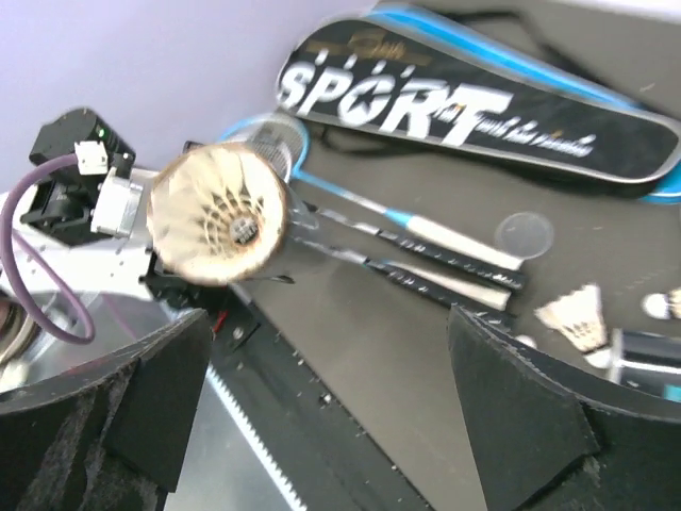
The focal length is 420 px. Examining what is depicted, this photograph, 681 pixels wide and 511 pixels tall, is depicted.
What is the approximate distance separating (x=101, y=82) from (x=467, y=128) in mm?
600

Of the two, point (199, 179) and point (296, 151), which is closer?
point (199, 179)

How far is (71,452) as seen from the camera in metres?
0.069

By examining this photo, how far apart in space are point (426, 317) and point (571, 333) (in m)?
0.169

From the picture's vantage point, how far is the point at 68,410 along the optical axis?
68 mm

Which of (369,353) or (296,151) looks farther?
(296,151)

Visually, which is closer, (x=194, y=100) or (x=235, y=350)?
(x=235, y=350)

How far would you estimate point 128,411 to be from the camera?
0.087 meters

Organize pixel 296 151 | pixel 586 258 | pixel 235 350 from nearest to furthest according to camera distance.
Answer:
1. pixel 586 258
2. pixel 235 350
3. pixel 296 151

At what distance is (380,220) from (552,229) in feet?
0.772

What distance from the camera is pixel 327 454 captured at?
51.6 centimetres

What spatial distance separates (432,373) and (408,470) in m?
0.114

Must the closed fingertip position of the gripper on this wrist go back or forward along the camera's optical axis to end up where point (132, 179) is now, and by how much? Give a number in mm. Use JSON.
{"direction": "forward", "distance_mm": 167}

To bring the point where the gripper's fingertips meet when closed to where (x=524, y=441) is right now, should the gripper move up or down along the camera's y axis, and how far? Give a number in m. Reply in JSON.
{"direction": "down", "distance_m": 0.020}

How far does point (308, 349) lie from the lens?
59.4 cm

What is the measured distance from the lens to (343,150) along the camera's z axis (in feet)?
2.383

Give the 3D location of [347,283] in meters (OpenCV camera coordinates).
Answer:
(0.010, 0.036, 0.613)

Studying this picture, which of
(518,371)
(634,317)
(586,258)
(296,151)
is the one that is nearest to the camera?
(518,371)

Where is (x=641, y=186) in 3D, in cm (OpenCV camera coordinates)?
(34.1, -8.2, 46.7)

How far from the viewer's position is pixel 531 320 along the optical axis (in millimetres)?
489

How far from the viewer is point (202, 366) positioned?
139mm

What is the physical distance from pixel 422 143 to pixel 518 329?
1.002 feet

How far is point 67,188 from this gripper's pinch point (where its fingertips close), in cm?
36.6

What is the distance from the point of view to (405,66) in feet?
2.331

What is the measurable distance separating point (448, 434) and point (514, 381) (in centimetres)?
42.5

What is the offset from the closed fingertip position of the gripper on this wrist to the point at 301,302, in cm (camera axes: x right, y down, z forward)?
(-5.5, 4.6, 48.3)

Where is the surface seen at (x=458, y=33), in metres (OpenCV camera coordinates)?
(0.202, -0.387, 0.709)
